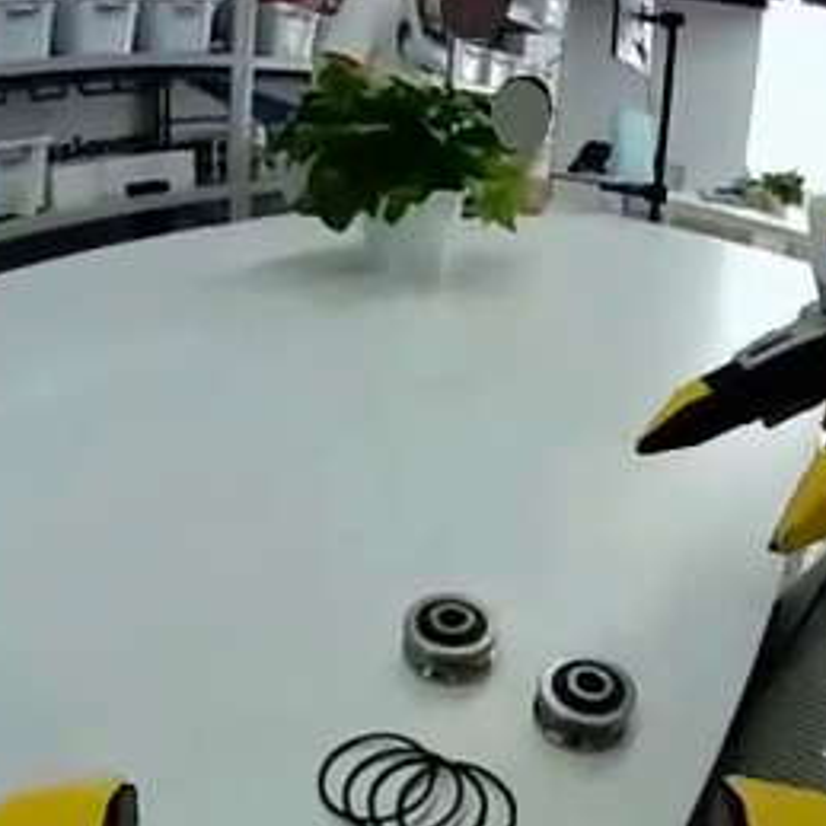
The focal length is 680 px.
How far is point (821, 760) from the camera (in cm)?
24.1
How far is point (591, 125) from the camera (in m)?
4.934
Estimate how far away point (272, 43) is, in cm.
227.9
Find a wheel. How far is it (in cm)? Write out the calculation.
Position in the image: (451, 639)
Edges: (403, 639), (495, 639)
Apparent span = 495 - 403 = 92 px
Actual span ≈ 4.0 cm
Depth = focal length · actual span / apparent span = 680 · 4.0 / 92 = 29.6 cm
